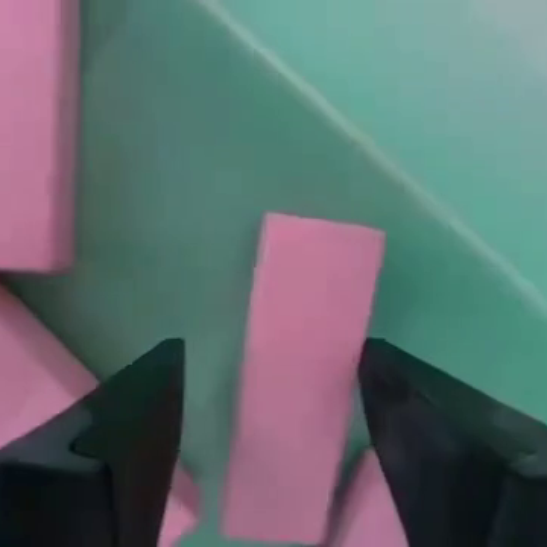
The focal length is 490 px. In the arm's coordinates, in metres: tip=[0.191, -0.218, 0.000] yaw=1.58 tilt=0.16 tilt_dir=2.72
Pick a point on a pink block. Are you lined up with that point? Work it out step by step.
Pink block: at (298, 373)
Going straight down, the gripper lands at: (278, 363)
Error right in the picture ≈ 0.002 m
Error up in the picture ≈ 0.002 m
Picture right, in the arm's axes = (cos(yaw), sin(yaw)) = (cos(1.58), sin(1.58)) = (-0.009, 1.000)
Picture up, in the arm's axes = (-sin(yaw), cos(yaw)) = (-1.000, -0.009)
Move = error right × picture right + error up × picture up = 0.002 × (-0.009, 1.000) + 0.002 × (-1.000, -0.009) = (-0.002, 0.002) m
Target = tip + move = (0.191, -0.218) + (-0.002, 0.002) = (0.189, -0.216) m
Length of the move = √((-0.002)² + 0.002²) = 0.003 m
Lined up (within 0.02 m)? 0.003 < 0.02, so yes
